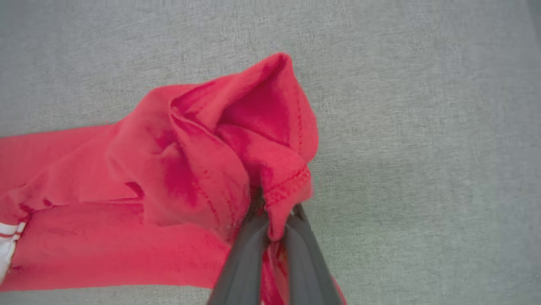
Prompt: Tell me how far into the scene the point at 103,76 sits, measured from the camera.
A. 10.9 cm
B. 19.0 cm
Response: B

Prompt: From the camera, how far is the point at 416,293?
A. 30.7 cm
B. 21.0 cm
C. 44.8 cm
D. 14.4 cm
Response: D

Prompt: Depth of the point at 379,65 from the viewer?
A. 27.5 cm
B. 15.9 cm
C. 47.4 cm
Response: B

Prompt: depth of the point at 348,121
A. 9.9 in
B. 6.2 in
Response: B

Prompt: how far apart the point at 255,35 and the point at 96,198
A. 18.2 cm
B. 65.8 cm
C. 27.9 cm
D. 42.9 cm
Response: A

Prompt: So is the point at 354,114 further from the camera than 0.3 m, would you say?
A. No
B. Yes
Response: A

